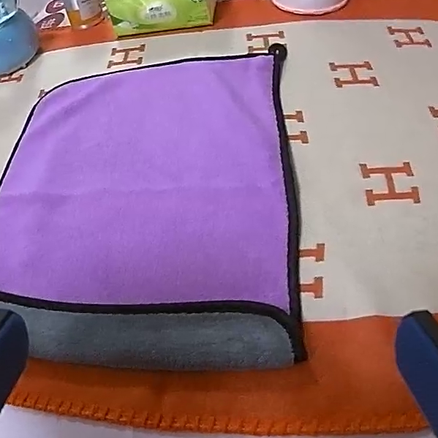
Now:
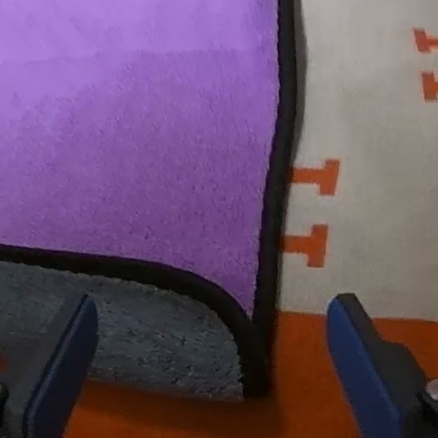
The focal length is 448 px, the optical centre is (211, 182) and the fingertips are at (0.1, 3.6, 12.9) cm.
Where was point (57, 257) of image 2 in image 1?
[176, 306]
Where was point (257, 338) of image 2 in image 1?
[296, 334]
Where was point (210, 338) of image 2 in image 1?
[274, 335]
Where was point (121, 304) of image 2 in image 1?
[223, 325]
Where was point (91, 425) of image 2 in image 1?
[203, 400]
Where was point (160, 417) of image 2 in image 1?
[247, 386]
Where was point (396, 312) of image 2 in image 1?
[364, 313]
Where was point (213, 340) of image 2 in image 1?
[276, 335]
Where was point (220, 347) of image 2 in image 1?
[280, 338]
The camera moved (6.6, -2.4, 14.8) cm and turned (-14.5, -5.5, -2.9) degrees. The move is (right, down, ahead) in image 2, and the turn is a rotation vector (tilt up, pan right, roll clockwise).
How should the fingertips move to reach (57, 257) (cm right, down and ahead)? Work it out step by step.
In image 1: (176, 306)
Lens distortion: large, but it mostly cancels out here
With the camera's turn undone = (176, 306) rotated by (14.5, 5.5, 2.9) degrees = (217, 189)
Shift in x = 217 - 57 = 160 px
Pixels from centre = 217 - 211 = 6 px
Depth = (focal length * move right - pixels from centre * move ahead) / shift = (448 * 6.6 - 6 * 14.8) / 160 = (2956.8 - 88.8) / 160 = 2868 / 160 = 17.9 cm
Right of the camera ~ -6.5 cm
Down from the camera ~ 3.1 cm
From the fingertips = (right, down, depth) - fingertips = (-6.5, 3.1, 17.9) - (0.1, 3.6, 12.9) = (-6.6, -0.5, 5.0) cm
Between the fingers? no
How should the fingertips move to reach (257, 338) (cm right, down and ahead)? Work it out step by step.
In image 1: (296, 334)
Lens distortion: large, but it mostly cancels out here
With the camera's turn undone = (296, 334) rotated by (14.5, 5.5, 2.9) degrees = (331, 222)
Shift in y = 222 - 338 = -116 px
Pixels from centre = 222 - 182 = 40 px
Depth = (focal length * move down - pixels from centre * move ahead) / shift = (448 * (-2.4) - 40 * 14.8) / (-116) = (-1075.2 - 592) / (-116) = -1667.2 / (-116) = 14.4 cm
Right of the camera ~ 1.5 cm
Down from the camera ~ 5.3 cm
From the fingertips = (right, down, depth) - fingertips = (1.5, 5.3, 14.4) - (0.1, 3.6, 12.9) = (1.4, 1.7, 1.5) cm
Between the fingers? no
